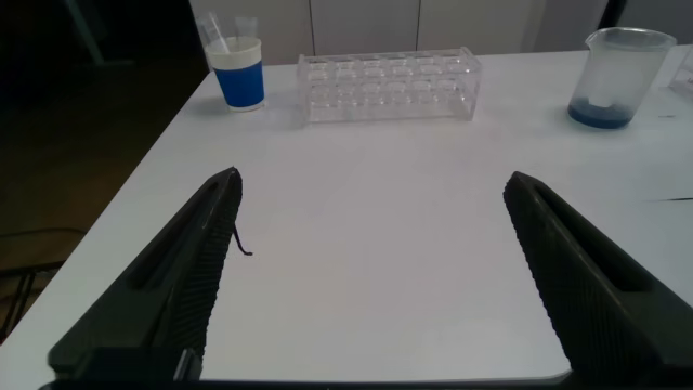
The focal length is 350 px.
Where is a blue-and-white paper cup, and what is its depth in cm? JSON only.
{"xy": [236, 64], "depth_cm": 48.2}
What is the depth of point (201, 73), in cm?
274.8
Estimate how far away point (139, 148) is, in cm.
196.7
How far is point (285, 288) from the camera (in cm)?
29.3
